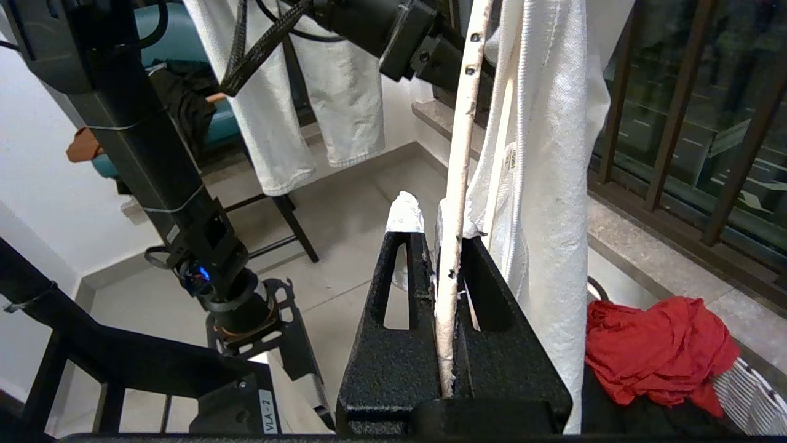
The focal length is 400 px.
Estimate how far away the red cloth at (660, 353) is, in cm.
63.7
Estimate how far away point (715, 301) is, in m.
0.714
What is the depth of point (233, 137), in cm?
109.9
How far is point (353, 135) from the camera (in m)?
1.049
